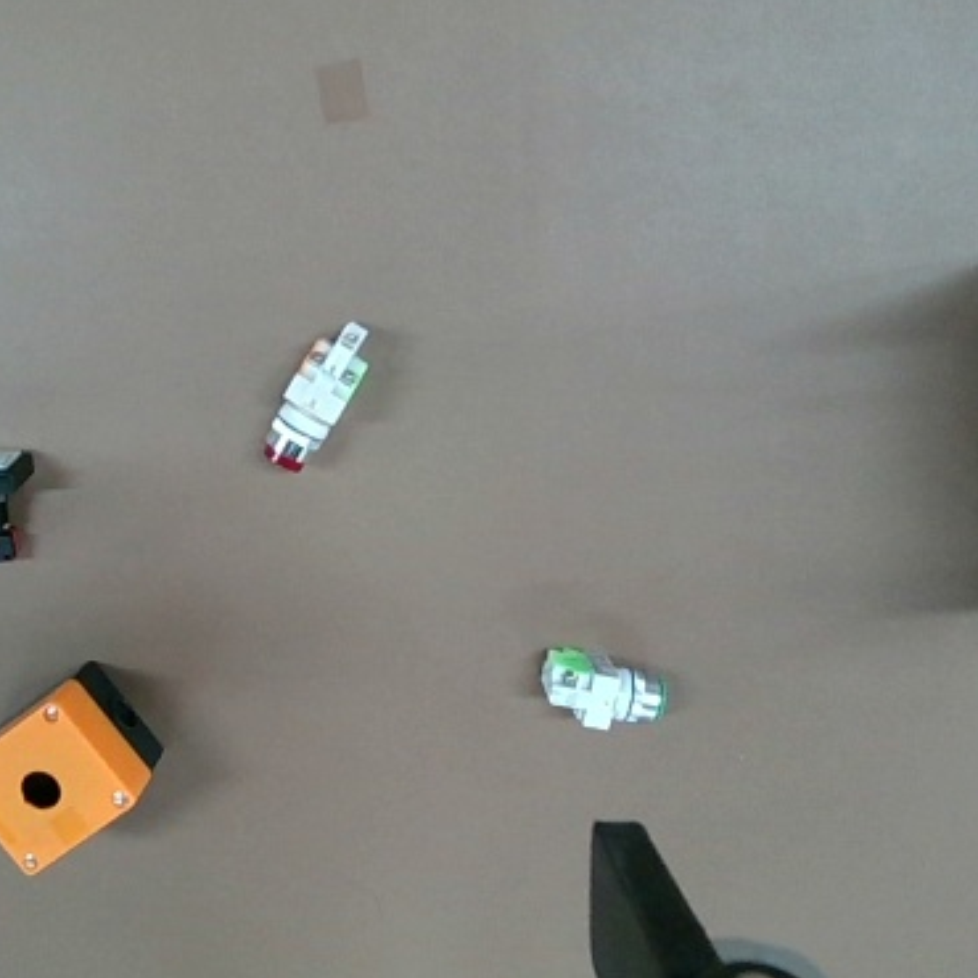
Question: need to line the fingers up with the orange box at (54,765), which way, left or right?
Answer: left

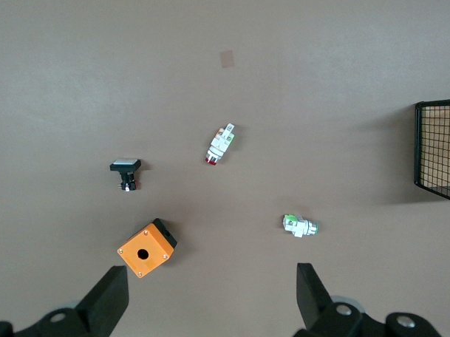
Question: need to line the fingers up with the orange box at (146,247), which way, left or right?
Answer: left

